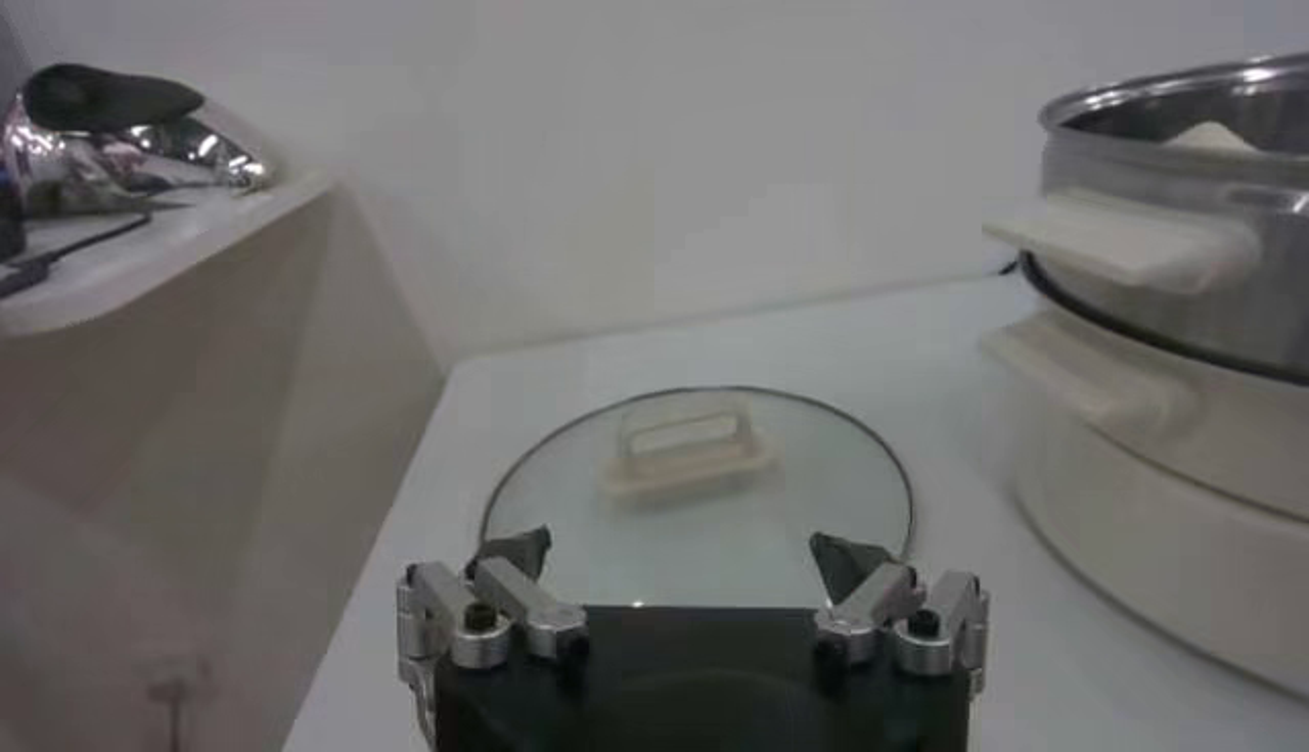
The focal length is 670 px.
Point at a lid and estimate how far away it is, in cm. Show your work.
Pixel: (684, 487)
Opposite edges: (493, 496), (911, 496)
Size in the image = 911 - 493 = 418 px
True size ≈ 28.4 cm
Depth = focal length · true size / size in the image = 670 · 28.4 / 418 = 45.5 cm
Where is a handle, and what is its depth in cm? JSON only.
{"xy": [1138, 244], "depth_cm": 22.9}
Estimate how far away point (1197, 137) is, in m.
0.35
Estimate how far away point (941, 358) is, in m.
0.57
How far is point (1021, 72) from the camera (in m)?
0.62
